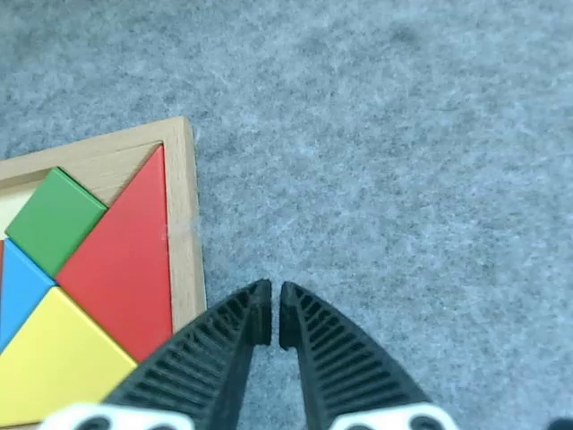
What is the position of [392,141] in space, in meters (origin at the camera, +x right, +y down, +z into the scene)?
(0.038, -0.029, 0.159)

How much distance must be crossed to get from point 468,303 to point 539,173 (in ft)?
0.174

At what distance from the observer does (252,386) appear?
145mm

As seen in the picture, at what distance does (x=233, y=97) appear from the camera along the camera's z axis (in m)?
0.179

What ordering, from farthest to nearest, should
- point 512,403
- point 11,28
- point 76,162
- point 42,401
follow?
point 11,28
point 76,162
point 42,401
point 512,403

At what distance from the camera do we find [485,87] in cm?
15.6

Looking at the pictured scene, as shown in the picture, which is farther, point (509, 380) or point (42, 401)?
point (42, 401)

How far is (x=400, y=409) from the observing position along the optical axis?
0.079 m

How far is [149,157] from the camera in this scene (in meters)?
0.169

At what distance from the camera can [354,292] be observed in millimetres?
147

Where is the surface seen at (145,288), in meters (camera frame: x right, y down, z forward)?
(-0.058, 0.028, 0.154)

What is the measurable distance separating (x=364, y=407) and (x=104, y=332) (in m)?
0.112

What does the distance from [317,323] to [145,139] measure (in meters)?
0.113

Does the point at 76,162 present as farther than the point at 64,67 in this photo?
No

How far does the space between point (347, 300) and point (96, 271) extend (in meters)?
0.099

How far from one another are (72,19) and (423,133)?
0.189 meters

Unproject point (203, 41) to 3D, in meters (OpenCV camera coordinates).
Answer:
(-0.043, -0.081, 0.190)

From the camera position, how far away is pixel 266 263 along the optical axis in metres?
0.156

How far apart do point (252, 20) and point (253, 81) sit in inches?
1.26

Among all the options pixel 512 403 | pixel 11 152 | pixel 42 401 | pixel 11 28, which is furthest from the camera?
pixel 11 28

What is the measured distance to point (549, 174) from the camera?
0.470ft

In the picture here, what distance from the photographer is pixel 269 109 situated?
0.173 m

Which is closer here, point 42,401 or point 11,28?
point 42,401
